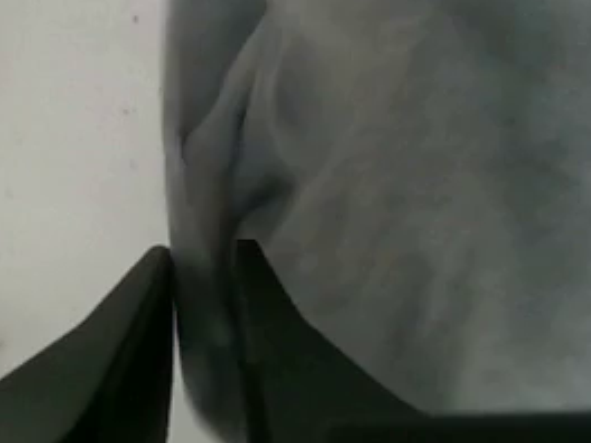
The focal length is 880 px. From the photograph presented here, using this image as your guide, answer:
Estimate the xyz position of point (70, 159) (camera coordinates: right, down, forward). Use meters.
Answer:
(-0.075, -0.021, 0.290)

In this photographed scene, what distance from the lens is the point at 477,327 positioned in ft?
0.705

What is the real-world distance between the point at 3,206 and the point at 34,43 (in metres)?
0.061

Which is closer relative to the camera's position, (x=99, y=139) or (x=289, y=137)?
(x=289, y=137)

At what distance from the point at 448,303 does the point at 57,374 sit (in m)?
0.138

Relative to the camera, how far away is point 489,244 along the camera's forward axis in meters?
0.211

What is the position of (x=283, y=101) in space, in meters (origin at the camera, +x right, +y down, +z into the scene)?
(-0.003, -0.028, 0.205)

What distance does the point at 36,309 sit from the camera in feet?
1.019

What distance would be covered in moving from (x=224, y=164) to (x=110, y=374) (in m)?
0.118

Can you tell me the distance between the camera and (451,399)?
221mm

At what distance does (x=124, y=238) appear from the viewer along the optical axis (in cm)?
28.6

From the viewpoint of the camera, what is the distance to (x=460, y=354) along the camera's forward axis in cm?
21.8

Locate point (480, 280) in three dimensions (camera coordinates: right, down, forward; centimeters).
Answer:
(4.3, 1.4, 21.3)

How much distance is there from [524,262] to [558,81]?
0.139 feet

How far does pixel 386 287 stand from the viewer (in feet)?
0.708

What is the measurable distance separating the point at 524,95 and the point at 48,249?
17.5 centimetres

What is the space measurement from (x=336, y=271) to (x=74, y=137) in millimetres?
117

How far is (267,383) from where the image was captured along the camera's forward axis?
0.089m

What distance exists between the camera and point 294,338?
0.339 ft
